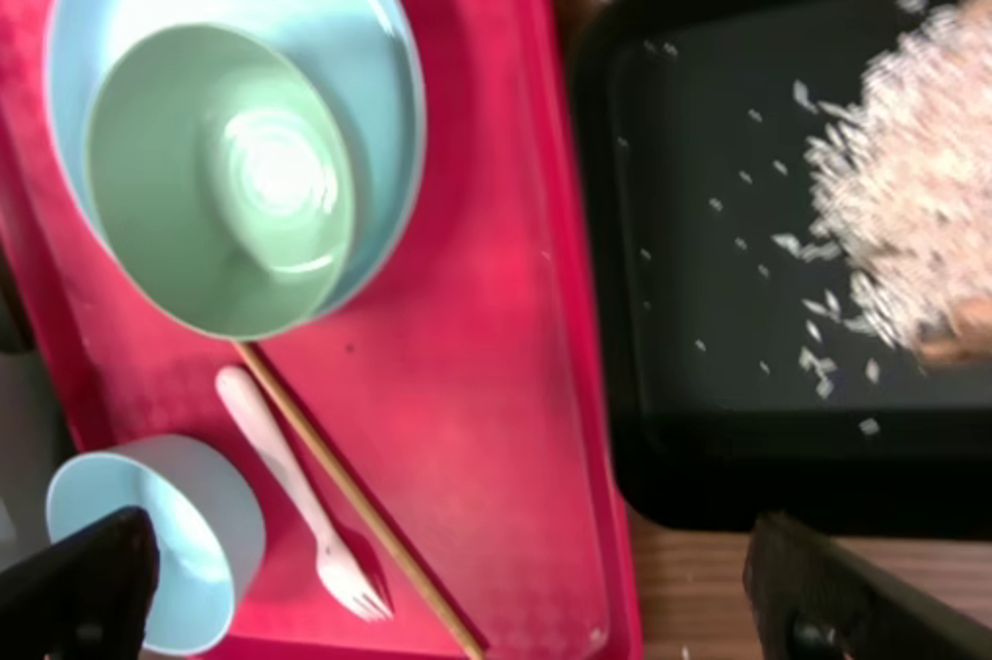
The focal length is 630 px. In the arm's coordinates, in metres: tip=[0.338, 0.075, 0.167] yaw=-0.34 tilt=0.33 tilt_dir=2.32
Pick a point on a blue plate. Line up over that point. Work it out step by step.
Blue plate: at (314, 6)
Where the gripper would land: (575, 284)
Gap right in the picture: about -0.109 m
Gap up in the picture: about 0.106 m
Picture right, in the arm's axes = (cos(yaw), sin(yaw)) = (cos(-0.34), sin(-0.34)) = (0.943, -0.333)
Picture up, in the arm's axes = (-sin(yaw), cos(yaw)) = (0.333, 0.943)
Move = gap right * picture right + gap up * picture up = -0.109 * (0.943, -0.333) + 0.106 * (0.333, 0.943) = (-0.067, 0.136) m
New position = tip + move = (0.338, 0.075) + (-0.067, 0.136) = (0.271, 0.211) m
Length of the move = sqrt((-0.067)^2 + 0.136^2) = 0.152 m
Already lined up (within 0.02 m)? 0.152 >= 0.02, so no
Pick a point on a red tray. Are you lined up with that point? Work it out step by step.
Red tray: at (445, 374)
Where the gripper would land: (575, 284)
Gap right in the picture: about -0.056 m
Gap up in the picture: about -0.048 m
Picture right, in the arm's axes = (cos(yaw), sin(yaw)) = (cos(-0.34), sin(-0.34)) = (0.943, -0.333)
Picture up, in the arm's axes = (-sin(yaw), cos(yaw)) = (0.333, 0.943)
Move = gap right * picture right + gap up * picture up = -0.056 * (0.943, -0.333) + (-0.048) * (0.333, 0.943) = (-0.069, -0.027) m
New position = tip + move = (0.338, 0.075) + (-0.069, -0.027) = (0.269, 0.048) m
Length of the move = sqrt((-0.069)^2 + (-0.027)^2) = 0.074 m
Lined up (within 0.02 m)? 0.074 >= 0.02, so no
